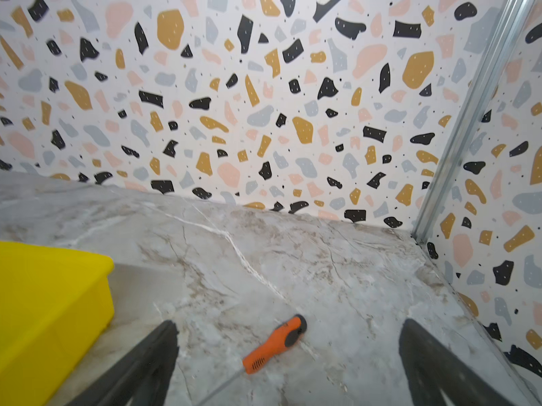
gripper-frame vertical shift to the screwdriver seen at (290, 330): down: 6 inches
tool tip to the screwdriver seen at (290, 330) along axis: 4 inches
